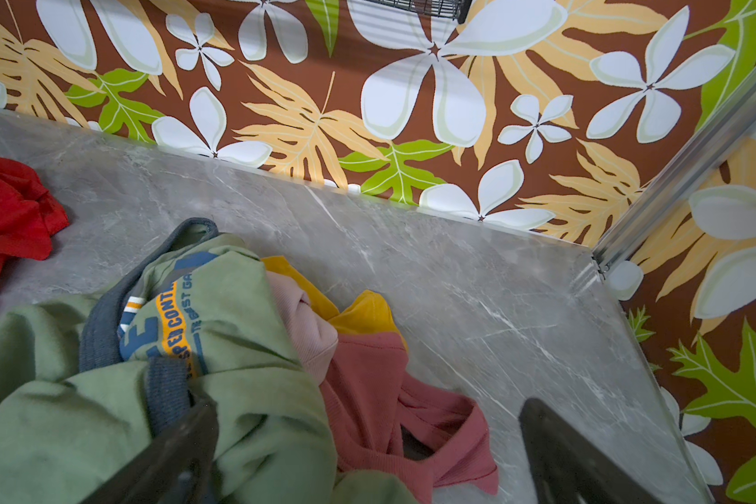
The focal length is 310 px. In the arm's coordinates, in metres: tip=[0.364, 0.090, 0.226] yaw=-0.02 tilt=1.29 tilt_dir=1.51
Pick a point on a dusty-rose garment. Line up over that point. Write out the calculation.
Dusty-rose garment: at (370, 396)
Spot straight below the gripper: (339, 492)
Error right in the image: about 0.023 m
Error up in the image: about 0.063 m
Image right, in the arm's axes = (cos(yaw), sin(yaw)) = (cos(-0.02), sin(-0.02)) = (1.000, -0.020)
Image up, in the arm's axes = (-sin(yaw), cos(yaw)) = (0.020, 1.000)
Move = error right * image right + error up * image up = 0.023 * (1.000, -0.020) + 0.063 * (0.020, 1.000) = (0.024, 0.063) m
Goal = tip + move = (0.364, 0.090) + (0.024, 0.063) = (0.388, 0.153) m
Distance to move = sqrt(0.024^2 + 0.063^2) = 0.067 m
Lined up already (within 0.02 m)? 0.067 >= 0.02, so no
